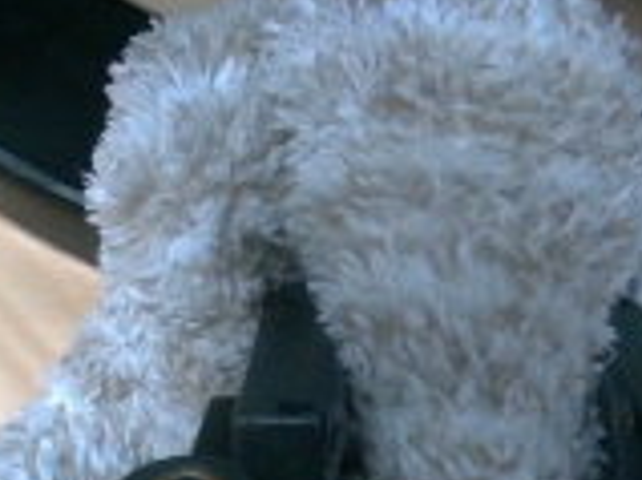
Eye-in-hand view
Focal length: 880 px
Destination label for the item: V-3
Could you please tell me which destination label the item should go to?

The item should go to the destination labelled V-3.

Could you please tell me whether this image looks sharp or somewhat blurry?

The image looks somewhat blurry, with soft detail throughout.

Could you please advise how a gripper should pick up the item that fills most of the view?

Please pinch a fold of the soft, fluffy material and lift it slowly so that it doesn't snag on the dark parts beside it.

If I'm looking through this camera, how far away is the fluffy beige cloth located at (x=474, y=135) in cm? No need to be exact.

9 centimetres

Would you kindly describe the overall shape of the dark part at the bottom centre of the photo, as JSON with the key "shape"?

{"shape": "blocky and angular"}

